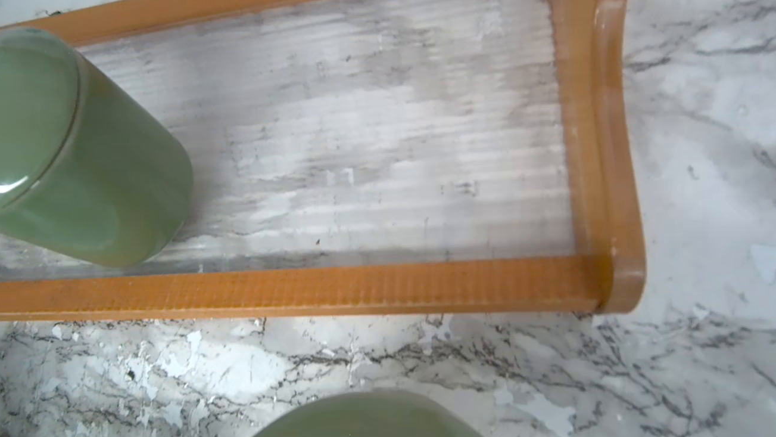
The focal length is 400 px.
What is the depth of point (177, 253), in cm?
22.3
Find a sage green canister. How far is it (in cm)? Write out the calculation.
Pixel: (43, 158)
Edges: (18, 237), (78, 53)
Apparent size = √((78 − 18)² + (237 − 53)²) = 194 px
Real size ≈ 7.0 cm
Depth = focal length × real size / apparent size = 400 × 7.0 / 194 = 14.4 cm
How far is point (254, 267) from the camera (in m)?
0.211
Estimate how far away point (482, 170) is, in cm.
19.6
